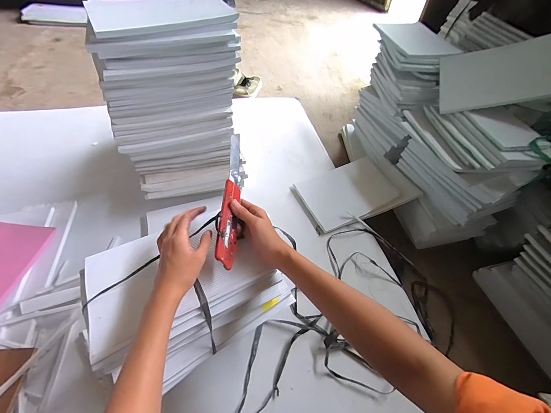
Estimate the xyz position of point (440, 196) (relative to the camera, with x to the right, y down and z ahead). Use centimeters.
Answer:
(47.4, -2.9, 76.9)

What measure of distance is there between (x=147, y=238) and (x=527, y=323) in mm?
911

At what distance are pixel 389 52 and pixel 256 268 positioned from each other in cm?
81.9

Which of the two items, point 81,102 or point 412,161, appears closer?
point 412,161

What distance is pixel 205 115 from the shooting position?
0.658 metres

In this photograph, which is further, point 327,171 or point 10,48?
point 10,48

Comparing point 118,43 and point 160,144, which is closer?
point 118,43

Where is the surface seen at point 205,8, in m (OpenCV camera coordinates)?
(-0.146, -0.415, 0.561)

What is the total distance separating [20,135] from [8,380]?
35.94 inches

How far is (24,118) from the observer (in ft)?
3.461

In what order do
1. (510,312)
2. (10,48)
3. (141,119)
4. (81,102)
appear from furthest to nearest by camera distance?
(10,48), (81,102), (510,312), (141,119)

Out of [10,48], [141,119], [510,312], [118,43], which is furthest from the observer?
[10,48]

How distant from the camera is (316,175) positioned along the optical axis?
89.4 centimetres

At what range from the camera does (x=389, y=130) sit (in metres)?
0.963

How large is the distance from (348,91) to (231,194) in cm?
129.7

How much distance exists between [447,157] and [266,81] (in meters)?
1.069

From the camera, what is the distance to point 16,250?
24.16 inches

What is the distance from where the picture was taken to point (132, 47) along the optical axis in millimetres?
510

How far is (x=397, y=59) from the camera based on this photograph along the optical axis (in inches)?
31.59

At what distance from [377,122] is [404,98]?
19.4cm

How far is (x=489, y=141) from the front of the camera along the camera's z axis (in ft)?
2.112

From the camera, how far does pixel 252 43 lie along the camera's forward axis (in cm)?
181.2

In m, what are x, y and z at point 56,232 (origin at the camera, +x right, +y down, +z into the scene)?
(-0.534, 0.063, 0.654)
